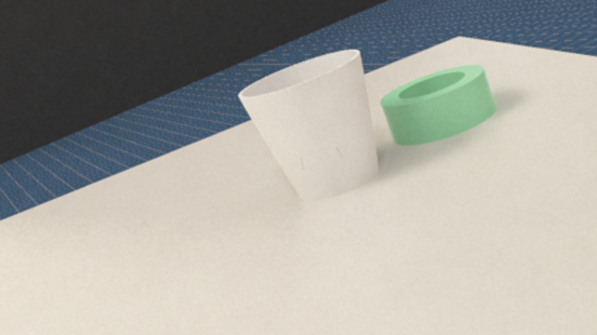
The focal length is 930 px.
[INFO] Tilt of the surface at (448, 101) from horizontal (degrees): 90 deg
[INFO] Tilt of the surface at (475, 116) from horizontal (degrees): 90 deg
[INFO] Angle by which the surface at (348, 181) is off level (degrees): 79 deg
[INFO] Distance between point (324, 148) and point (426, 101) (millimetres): 56 mm
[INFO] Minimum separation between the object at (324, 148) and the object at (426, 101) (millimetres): 16 mm
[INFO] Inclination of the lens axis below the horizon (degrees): 14 deg
